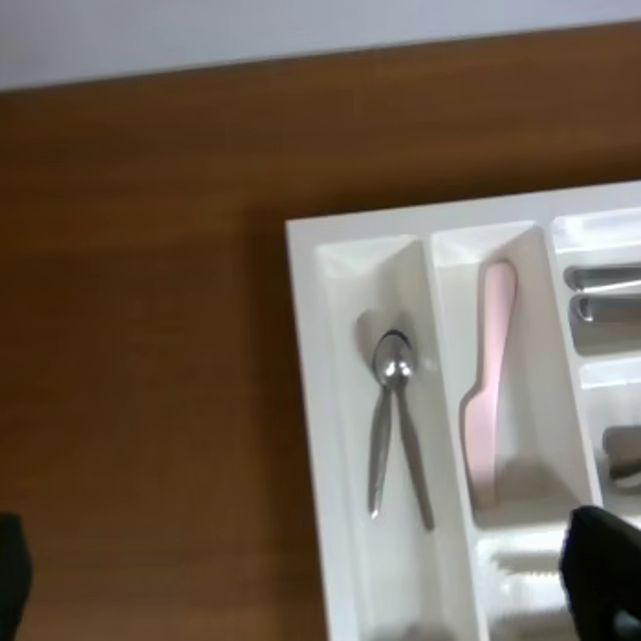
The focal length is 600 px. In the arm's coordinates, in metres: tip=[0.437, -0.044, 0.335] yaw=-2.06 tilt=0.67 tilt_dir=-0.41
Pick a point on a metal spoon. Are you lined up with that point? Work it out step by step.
Metal spoon: pixel (394, 358)
Spot straight below the gripper: (325, 479)
Error right in the picture ≈ 0.049 m
Error up in the picture ≈ 0.084 m
Picture right, in the arm's axes = (cos(yaw), sin(yaw)) = (cos(-2.06), sin(-2.06)) = (-0.470, -0.883)
Picture up, in the arm's axes = (-sin(yaw), cos(yaw)) = (0.883, -0.470)
Move = error right × picture right + error up × picture up = 0.049 × (-0.470, -0.883) + 0.084 × (0.883, -0.470) = (0.051, -0.083) m
Target = tip + move = (0.437, -0.044) + (0.051, -0.083) = (0.488, -0.127) m
Distance to move = √(0.051² + (-0.083)²) = 0.097 m
Lined up (within 0.02 m)? 0.097 ≥ 0.02, so no
